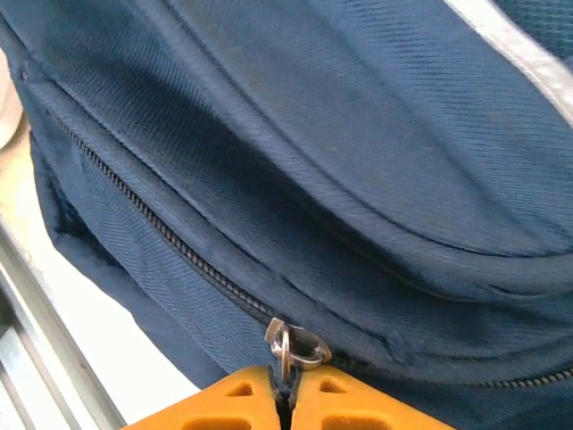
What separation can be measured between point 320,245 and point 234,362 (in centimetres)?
4.1

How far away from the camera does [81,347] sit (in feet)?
0.908

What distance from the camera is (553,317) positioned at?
0.296 feet

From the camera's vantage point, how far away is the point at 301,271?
9.4 centimetres

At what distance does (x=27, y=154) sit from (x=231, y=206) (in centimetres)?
30.2

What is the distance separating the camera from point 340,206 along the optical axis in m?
0.094

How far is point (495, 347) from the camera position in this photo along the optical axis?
9.1 centimetres

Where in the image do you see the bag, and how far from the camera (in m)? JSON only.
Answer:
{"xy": [300, 127], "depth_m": 0.096}

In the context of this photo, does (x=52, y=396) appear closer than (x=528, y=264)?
No

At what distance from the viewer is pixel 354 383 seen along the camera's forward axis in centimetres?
8.1

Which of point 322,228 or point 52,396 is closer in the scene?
point 322,228

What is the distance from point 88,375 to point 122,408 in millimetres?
34

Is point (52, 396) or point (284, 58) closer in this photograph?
point (284, 58)

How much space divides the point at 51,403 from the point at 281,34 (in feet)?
0.914

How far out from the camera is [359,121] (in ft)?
0.320

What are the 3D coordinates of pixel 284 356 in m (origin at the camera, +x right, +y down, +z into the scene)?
(0.000, 0.027, 0.085)

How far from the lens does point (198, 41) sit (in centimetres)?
10.3

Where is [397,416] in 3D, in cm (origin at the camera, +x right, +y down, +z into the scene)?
(1.7, 3.2, 6.9)
